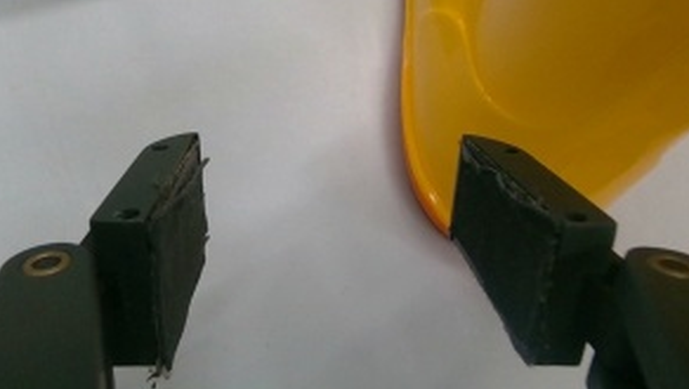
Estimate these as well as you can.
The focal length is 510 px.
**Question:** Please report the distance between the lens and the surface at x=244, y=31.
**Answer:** Somewhere near 187 mm.

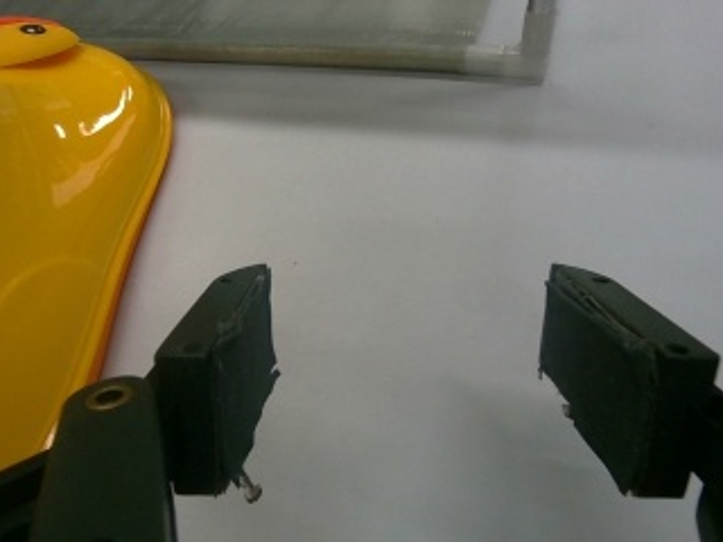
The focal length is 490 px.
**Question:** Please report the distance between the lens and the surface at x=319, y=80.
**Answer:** Somewhere near 223 mm.

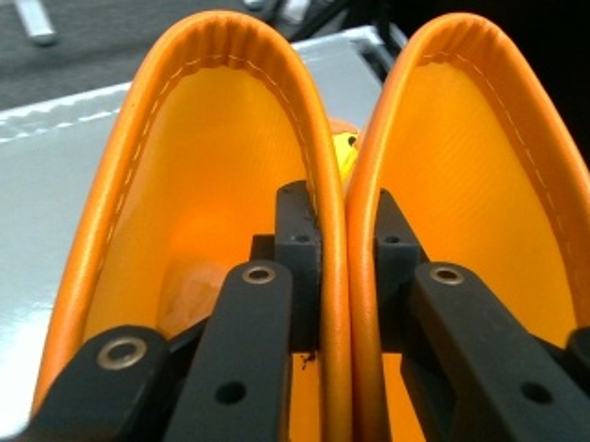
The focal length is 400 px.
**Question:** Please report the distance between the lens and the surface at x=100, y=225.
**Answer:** Somewhere near 89 mm.

